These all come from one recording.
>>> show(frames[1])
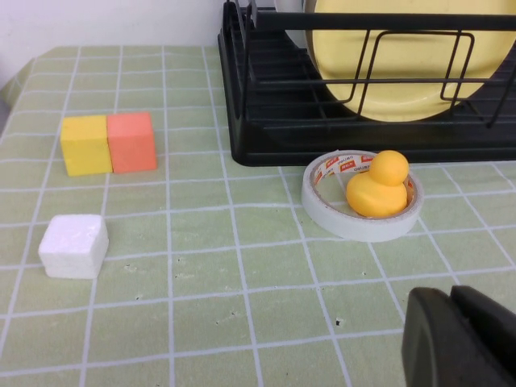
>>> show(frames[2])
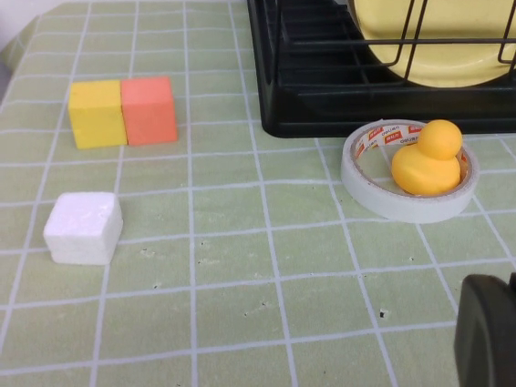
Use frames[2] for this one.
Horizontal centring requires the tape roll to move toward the left.
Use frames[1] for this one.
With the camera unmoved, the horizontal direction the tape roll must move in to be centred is left.
